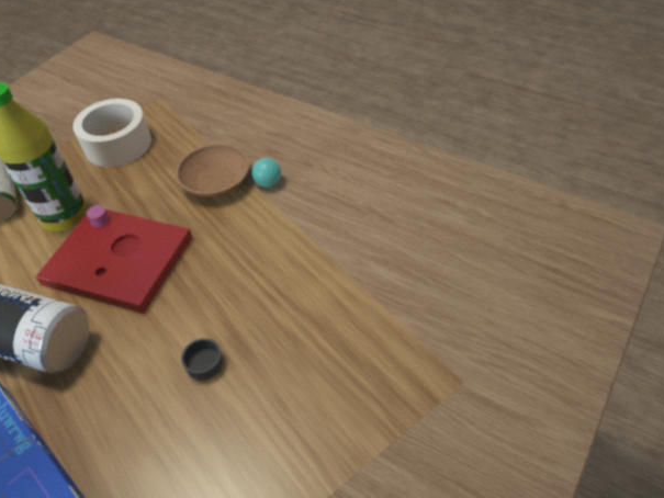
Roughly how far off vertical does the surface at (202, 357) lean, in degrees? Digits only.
89

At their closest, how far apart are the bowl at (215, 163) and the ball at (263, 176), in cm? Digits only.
0.6

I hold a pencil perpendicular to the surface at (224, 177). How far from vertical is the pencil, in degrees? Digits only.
0

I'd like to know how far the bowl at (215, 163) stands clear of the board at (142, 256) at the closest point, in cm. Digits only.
5.4

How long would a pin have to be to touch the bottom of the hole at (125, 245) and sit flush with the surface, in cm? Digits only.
0.7

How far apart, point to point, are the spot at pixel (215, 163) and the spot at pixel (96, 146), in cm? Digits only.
17.0

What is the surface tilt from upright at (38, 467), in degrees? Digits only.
90

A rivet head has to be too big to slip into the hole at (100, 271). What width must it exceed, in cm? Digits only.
1.4

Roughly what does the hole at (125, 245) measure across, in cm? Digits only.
3.7

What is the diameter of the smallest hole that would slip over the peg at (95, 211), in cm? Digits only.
2.3

